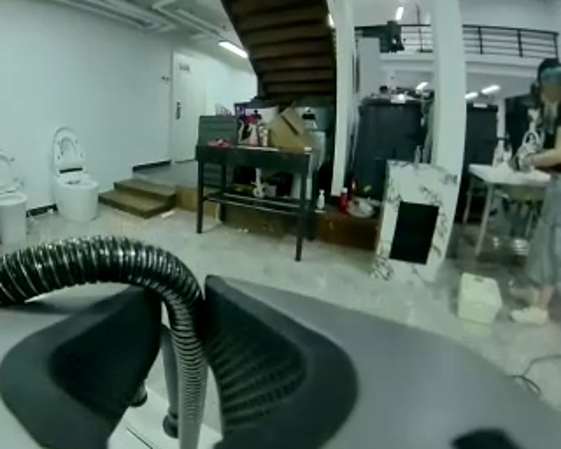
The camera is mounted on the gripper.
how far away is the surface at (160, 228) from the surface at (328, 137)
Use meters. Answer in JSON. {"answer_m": 2.1}
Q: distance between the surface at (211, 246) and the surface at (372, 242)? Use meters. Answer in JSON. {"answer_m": 1.4}
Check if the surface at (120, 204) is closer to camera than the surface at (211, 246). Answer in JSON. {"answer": false}
